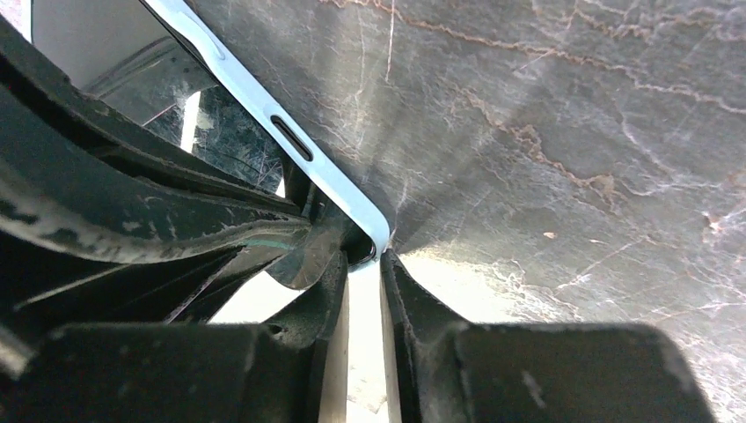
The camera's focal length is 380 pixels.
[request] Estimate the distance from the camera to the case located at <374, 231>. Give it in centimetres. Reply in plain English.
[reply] Around 13.8 centimeters.
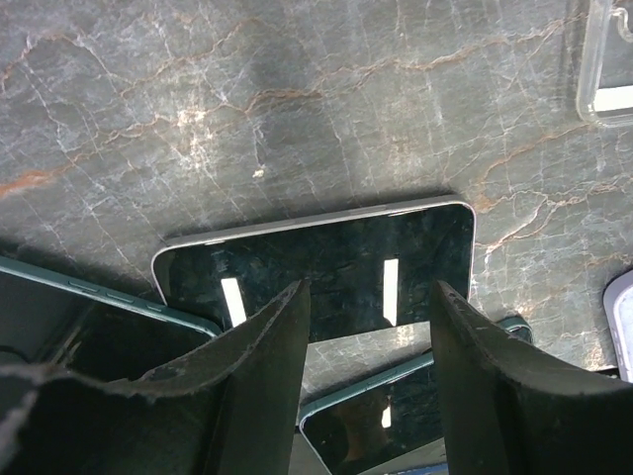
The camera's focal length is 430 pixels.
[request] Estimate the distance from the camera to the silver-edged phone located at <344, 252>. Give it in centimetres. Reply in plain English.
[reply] Around 19.8 centimeters.
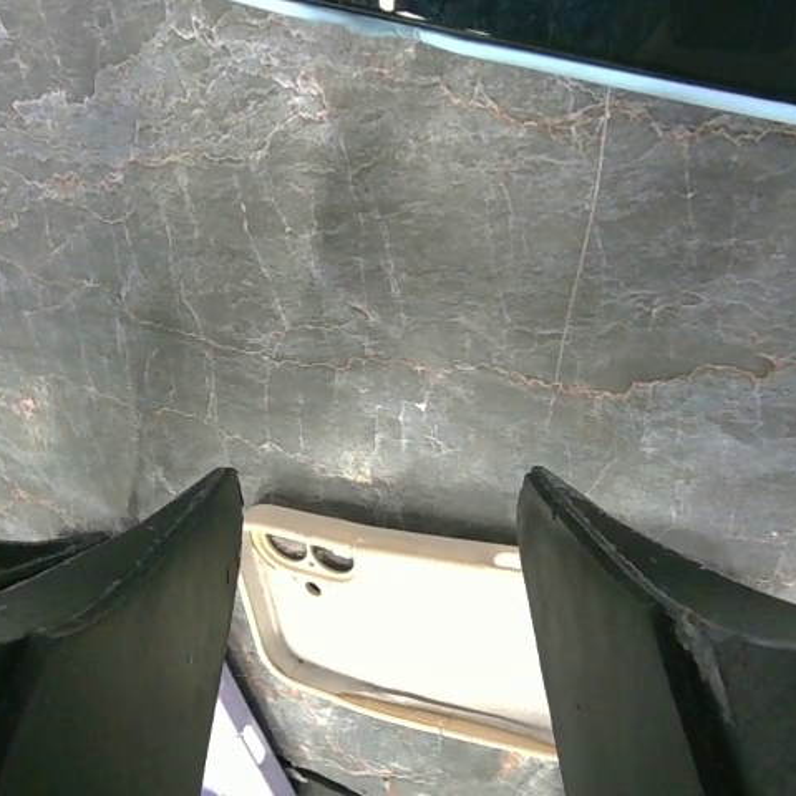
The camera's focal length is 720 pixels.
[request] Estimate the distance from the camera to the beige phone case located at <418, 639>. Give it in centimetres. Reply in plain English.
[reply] Around 22.9 centimeters.
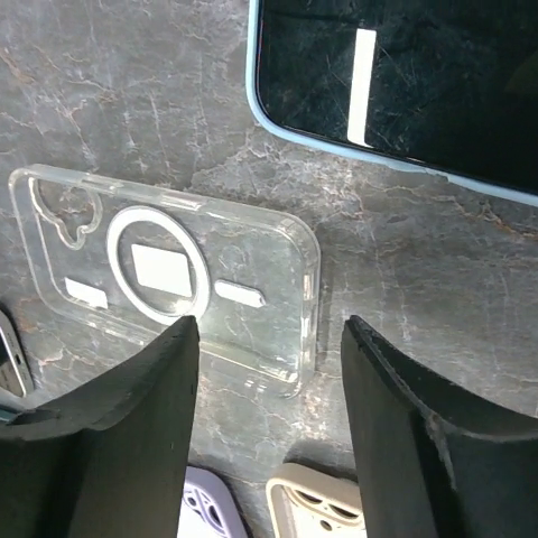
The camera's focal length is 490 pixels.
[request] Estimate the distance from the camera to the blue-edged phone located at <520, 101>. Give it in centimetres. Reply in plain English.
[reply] Around 10.9 centimeters.
